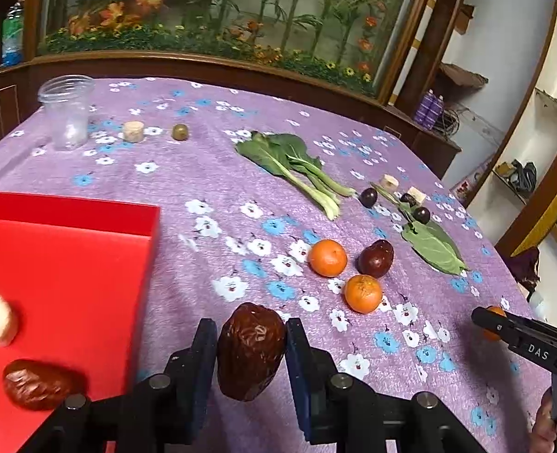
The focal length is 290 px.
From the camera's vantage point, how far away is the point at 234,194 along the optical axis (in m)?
0.29

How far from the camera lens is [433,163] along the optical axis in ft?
5.05

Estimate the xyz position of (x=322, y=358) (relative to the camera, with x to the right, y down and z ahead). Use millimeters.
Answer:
(16, 44, 89)

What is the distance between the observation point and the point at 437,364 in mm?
210

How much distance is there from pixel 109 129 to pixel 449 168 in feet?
6.13

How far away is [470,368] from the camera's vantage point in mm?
217

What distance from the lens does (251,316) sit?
0.11 meters

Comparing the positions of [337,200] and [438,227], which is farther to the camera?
[438,227]

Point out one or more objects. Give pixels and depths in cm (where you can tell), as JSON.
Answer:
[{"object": "wrinkled brown date", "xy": [250, 357], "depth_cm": 10.2}, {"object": "red tray", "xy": [57, 213], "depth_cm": 18.5}, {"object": "clear plastic jar", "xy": [67, 111]}, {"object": "dark date", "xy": [376, 259], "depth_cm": 25.6}, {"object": "small green fruit", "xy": [180, 132], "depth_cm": 35.7}]

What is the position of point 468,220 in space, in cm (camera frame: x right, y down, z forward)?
(38.2, -2.1, 48.2)

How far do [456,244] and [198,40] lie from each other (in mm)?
1250

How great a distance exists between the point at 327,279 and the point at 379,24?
1528mm

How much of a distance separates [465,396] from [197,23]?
1.44 m

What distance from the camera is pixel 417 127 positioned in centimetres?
136.4

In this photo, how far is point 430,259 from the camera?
33.3 cm

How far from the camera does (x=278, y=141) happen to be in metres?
0.41

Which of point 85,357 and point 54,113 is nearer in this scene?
point 85,357

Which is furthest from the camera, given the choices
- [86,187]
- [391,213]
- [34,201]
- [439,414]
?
[391,213]
